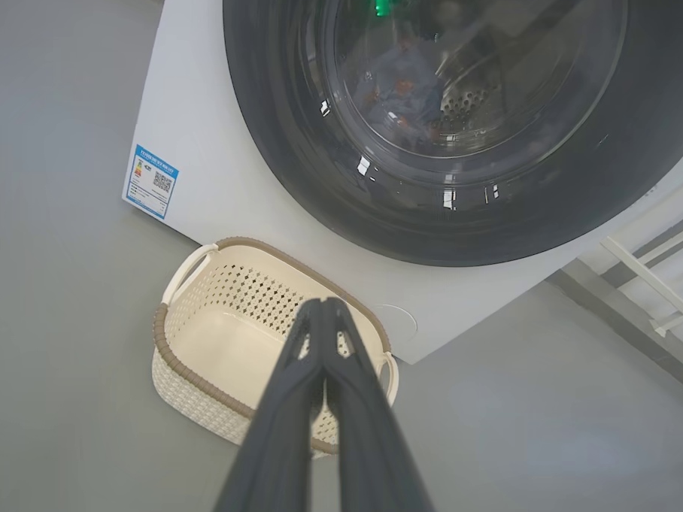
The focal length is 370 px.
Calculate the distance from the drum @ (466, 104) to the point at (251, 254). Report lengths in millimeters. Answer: approximately 339 mm
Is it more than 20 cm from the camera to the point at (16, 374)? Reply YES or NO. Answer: YES
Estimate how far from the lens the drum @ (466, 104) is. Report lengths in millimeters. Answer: approximately 416 mm
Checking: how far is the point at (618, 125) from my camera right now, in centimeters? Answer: approximately 35.2 cm
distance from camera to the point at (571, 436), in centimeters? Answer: approximately 86.2 cm
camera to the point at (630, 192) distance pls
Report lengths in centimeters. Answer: approximately 37.4 cm
